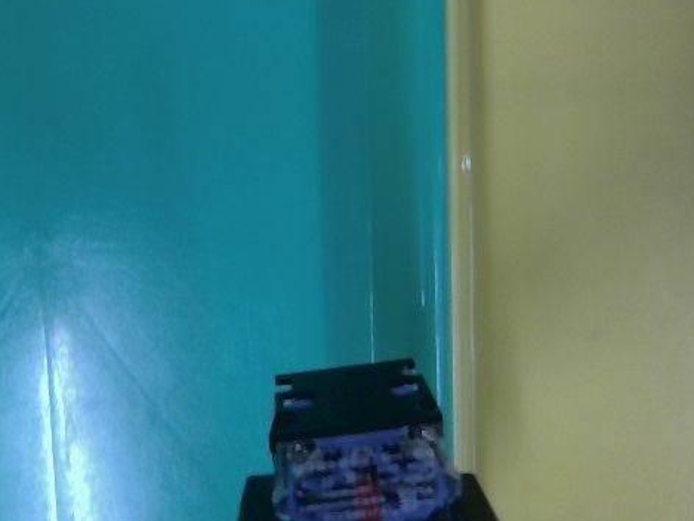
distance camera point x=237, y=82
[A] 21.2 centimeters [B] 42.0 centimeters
[A] 21.2 centimeters
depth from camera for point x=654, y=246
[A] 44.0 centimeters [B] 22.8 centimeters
[B] 22.8 centimeters
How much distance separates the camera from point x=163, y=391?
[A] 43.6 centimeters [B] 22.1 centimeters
[B] 22.1 centimeters
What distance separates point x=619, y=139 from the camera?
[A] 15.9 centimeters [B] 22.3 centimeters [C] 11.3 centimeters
[B] 22.3 centimeters
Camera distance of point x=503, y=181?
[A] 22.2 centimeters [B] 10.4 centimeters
[A] 22.2 centimeters
